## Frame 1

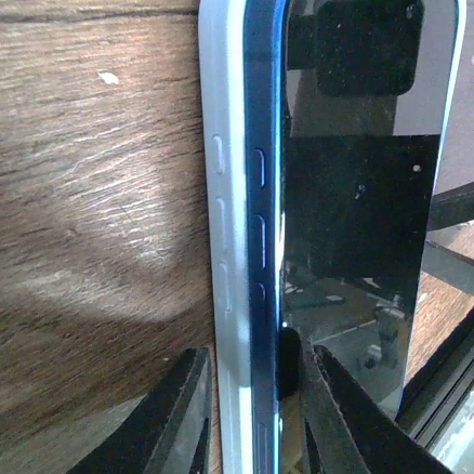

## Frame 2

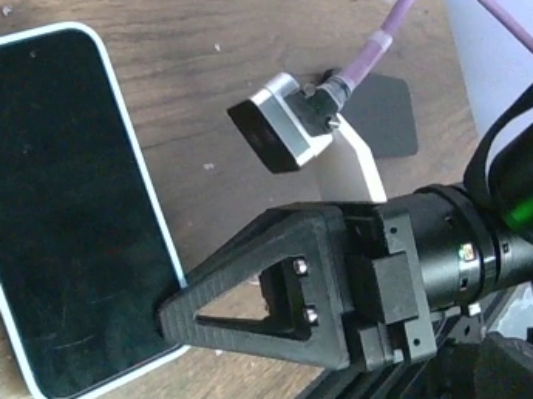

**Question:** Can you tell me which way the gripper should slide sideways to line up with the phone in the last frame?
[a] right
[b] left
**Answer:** b

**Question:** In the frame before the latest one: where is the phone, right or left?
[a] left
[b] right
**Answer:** b

